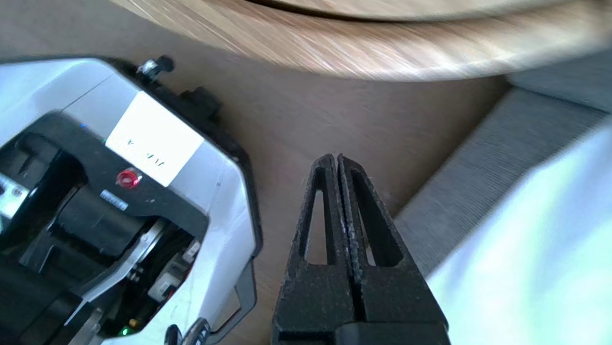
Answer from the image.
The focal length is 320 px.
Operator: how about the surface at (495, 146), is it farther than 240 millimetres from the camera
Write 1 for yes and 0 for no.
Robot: 1
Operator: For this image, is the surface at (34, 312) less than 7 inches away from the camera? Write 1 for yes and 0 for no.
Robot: 0
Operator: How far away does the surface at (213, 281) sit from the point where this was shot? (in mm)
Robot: That's 542 millimetres.
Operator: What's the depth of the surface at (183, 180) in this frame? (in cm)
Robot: Depth: 51.3 centimetres.
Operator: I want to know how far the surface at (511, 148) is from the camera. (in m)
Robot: I'd estimate 0.496 metres.
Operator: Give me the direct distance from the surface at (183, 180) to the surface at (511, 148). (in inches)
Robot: About 20.5 inches, straight-line.
